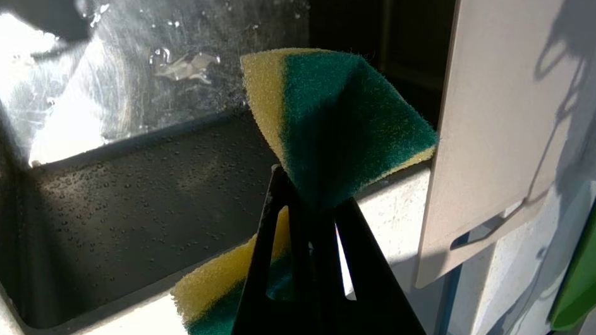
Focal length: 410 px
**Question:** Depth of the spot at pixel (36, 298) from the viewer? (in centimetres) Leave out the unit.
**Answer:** 23.9

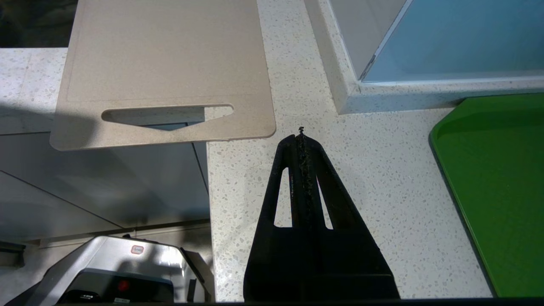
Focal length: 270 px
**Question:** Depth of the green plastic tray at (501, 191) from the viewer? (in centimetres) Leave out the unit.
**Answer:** 35.2

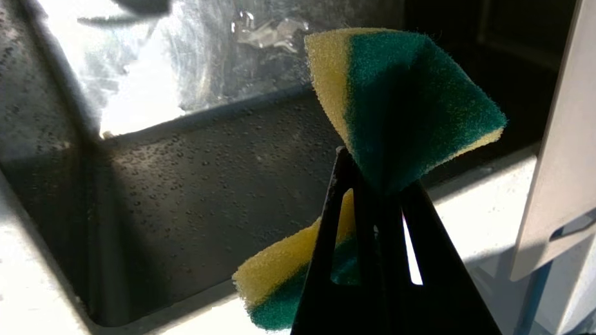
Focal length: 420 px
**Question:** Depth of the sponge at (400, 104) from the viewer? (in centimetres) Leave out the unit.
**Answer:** 10.3

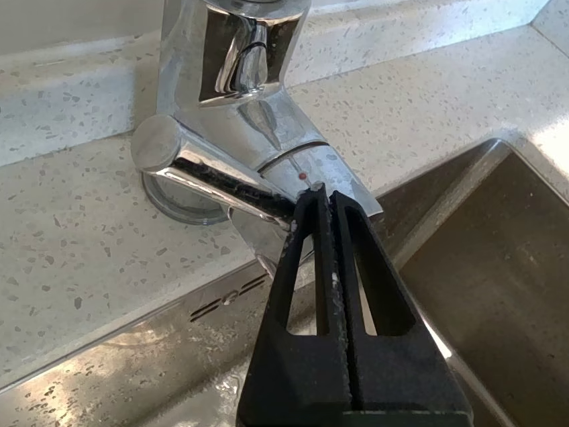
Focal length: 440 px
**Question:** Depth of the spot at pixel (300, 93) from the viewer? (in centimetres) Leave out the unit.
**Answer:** 31.9

